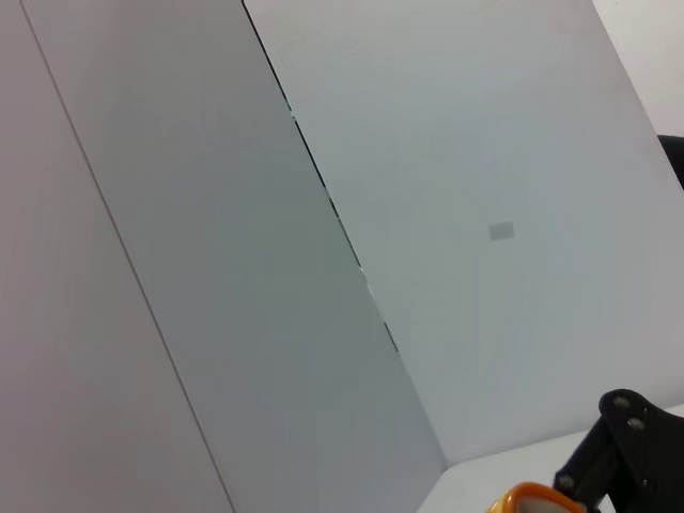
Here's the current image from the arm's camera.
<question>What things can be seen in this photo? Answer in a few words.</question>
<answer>Pale panels, a small grey patch, a dark gripper part, a rounded orange-rimmed object</answer>
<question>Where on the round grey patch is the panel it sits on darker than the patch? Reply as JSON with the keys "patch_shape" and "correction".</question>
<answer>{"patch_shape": "rectangular", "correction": "The grey patch is roughly rectangular, not round, and the panel around it is lighter than the patch, not darker."}</answer>
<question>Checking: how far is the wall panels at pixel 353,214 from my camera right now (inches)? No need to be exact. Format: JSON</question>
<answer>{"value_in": 37}</answer>
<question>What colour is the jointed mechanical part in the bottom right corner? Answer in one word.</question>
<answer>Black</answer>
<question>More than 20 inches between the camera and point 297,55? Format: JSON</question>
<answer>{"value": true}</answer>
